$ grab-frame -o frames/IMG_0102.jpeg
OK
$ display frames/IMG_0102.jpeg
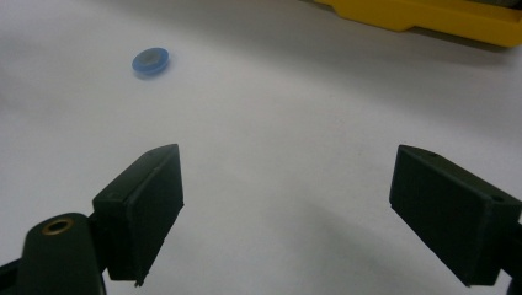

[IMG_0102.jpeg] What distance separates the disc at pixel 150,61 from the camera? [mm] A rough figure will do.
210 millimetres

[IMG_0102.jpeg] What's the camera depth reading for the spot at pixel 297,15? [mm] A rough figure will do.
233 millimetres

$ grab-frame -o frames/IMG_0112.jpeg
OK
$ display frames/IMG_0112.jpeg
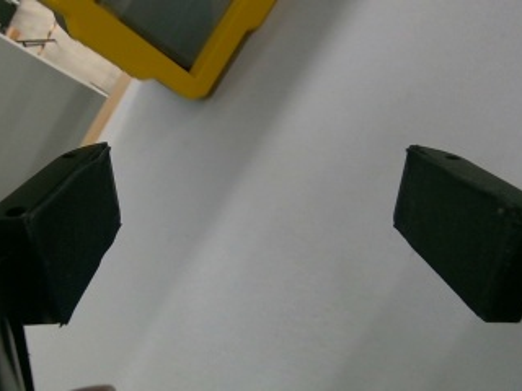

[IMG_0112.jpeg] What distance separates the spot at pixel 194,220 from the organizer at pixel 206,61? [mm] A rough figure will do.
121 millimetres

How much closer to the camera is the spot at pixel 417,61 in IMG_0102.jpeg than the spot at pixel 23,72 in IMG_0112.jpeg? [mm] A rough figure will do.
911 millimetres

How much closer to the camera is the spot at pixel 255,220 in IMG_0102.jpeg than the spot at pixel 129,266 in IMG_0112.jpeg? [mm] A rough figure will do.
138 millimetres

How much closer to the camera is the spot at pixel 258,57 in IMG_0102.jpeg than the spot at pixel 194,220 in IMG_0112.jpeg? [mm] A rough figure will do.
40 millimetres

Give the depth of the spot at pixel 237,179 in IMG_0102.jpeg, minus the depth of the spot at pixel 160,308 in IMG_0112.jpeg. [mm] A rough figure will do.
-85 millimetres

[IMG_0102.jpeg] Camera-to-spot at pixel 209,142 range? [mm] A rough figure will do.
170 millimetres

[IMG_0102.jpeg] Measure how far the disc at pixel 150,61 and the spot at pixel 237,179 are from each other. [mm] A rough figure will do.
126 millimetres

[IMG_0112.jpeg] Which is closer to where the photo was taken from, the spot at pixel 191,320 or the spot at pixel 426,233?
the spot at pixel 426,233

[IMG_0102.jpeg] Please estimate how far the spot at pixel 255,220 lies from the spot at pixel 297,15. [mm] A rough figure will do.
183 millimetres

